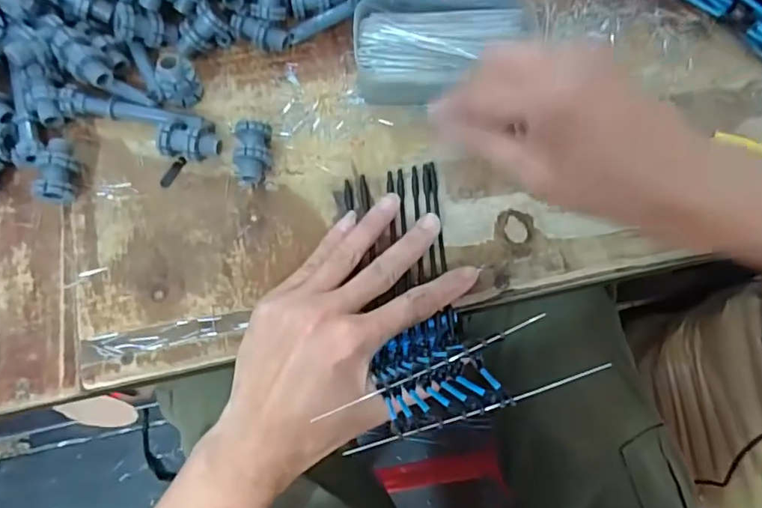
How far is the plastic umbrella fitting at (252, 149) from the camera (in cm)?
33.8
